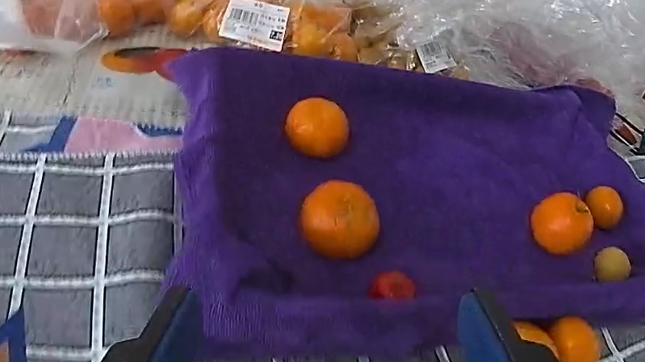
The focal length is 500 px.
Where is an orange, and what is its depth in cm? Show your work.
Pixel: (338, 214)
Edges: (299, 220), (379, 220)
Size in pixels = 379 - 299 = 80 px
Actual size ≈ 4.1 cm
Distance = focal length × actual size / size in pixels = 500 × 4.1 / 80 = 25.6 cm
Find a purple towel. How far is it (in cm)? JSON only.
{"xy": [454, 163], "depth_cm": 35.8}
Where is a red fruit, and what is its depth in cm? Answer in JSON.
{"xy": [387, 286], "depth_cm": 23.7}
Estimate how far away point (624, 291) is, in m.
0.260
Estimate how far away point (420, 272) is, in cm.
27.2
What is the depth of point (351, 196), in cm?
25.7
